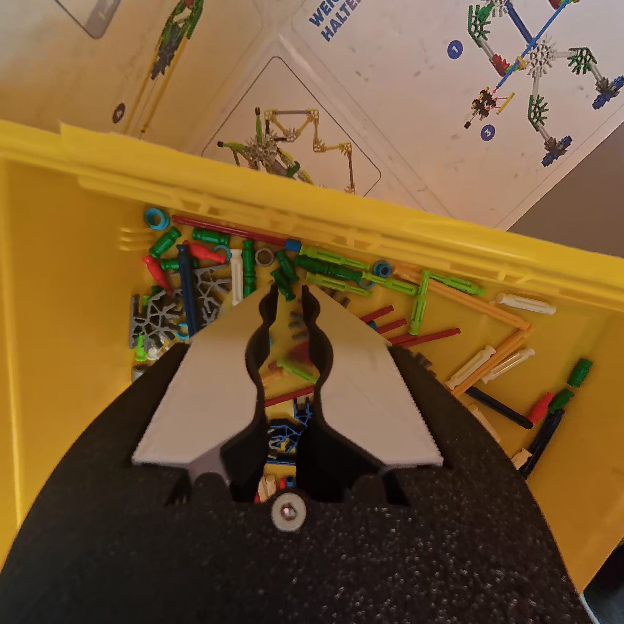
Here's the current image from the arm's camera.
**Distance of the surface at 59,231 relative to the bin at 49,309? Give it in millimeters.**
Best guess: 25 mm.

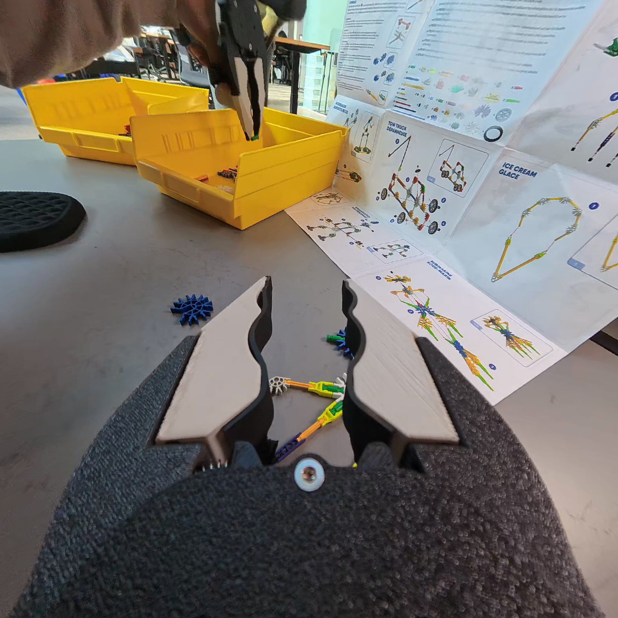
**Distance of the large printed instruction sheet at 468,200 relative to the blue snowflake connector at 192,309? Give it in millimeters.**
Best guess: 356 mm.

